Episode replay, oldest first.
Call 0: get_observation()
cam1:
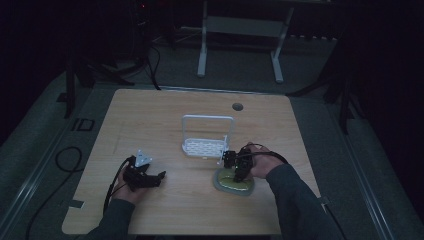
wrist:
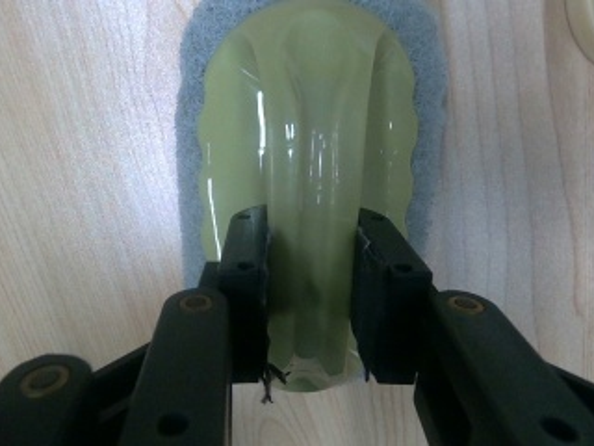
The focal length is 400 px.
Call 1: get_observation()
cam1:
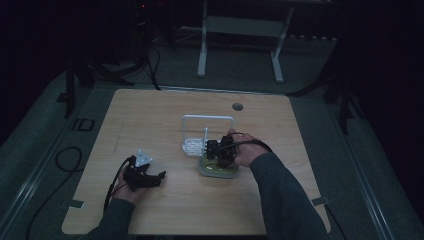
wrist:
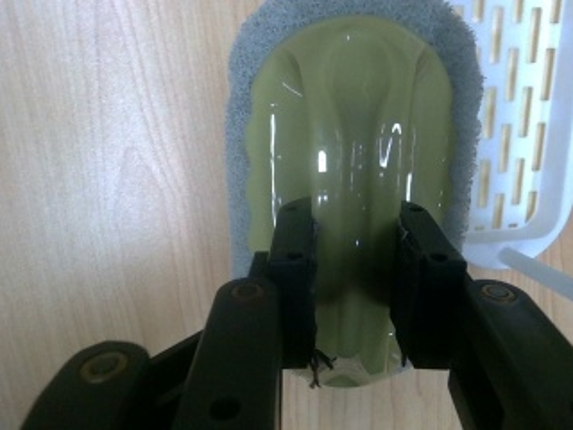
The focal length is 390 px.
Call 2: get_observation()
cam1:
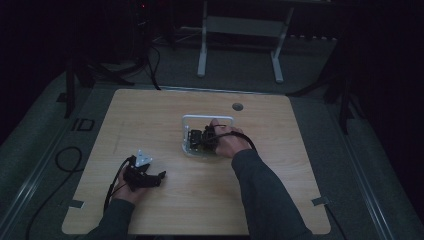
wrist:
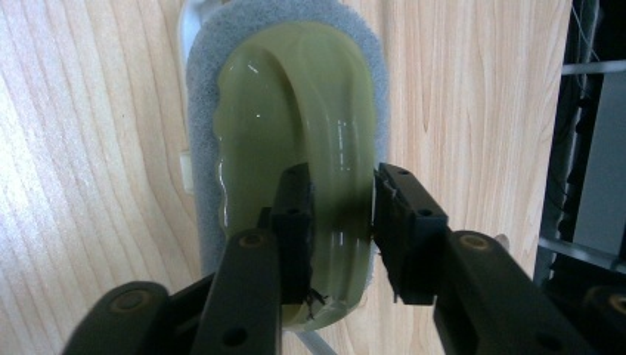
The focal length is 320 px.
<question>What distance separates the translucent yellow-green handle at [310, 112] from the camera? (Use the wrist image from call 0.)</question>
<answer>88 millimeters</answer>
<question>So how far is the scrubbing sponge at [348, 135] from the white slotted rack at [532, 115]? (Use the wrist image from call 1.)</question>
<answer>129 millimeters</answer>
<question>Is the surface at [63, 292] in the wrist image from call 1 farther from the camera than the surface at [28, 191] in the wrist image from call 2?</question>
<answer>yep</answer>
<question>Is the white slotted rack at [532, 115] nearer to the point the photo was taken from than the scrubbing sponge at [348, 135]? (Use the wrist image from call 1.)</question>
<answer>nope</answer>
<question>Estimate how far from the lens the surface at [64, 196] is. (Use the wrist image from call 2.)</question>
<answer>123 millimeters</answer>
